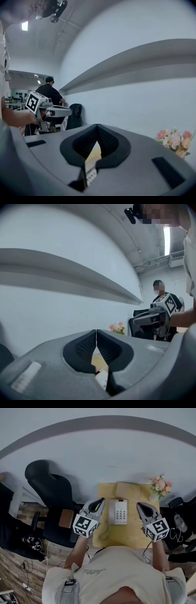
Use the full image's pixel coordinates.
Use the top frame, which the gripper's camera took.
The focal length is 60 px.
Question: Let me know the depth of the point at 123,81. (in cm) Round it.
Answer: 43 cm

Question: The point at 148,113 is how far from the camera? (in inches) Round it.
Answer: 12 in

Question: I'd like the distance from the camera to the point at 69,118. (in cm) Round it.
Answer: 95 cm

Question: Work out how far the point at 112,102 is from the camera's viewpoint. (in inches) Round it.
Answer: 20 in

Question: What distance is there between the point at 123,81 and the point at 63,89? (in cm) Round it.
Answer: 165 cm

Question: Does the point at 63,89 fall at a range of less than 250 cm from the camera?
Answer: yes

